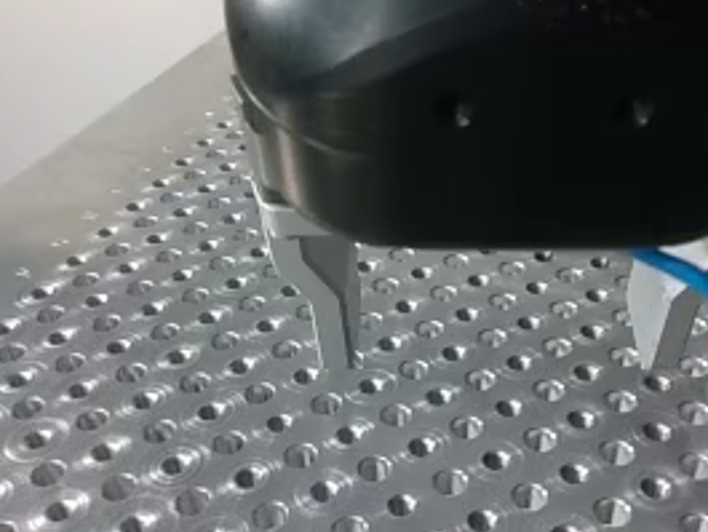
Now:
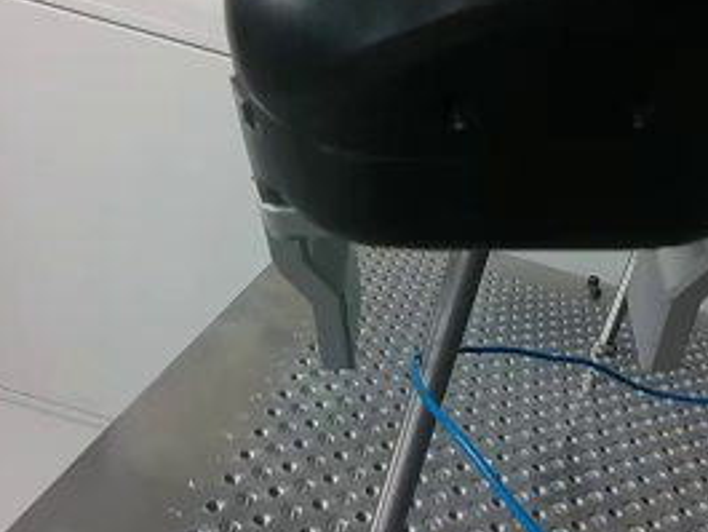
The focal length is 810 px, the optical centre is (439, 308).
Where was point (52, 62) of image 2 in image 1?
out of view
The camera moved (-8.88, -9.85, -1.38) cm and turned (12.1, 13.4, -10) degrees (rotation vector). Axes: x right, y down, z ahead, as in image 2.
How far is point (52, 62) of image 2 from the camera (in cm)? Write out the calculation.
Match in image 1: out of view, so can't triangulate
Depth by eye ≈ 119.2 cm
